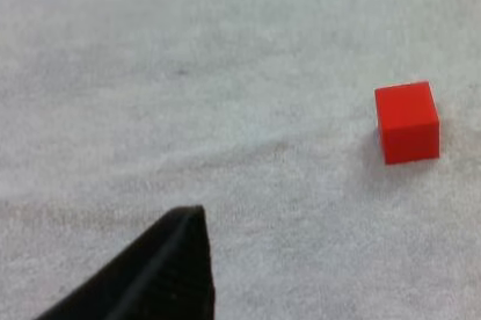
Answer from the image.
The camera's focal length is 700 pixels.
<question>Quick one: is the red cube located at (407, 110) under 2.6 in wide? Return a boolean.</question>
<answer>True</answer>
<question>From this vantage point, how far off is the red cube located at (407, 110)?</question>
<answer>Approximately 48.5 cm</answer>
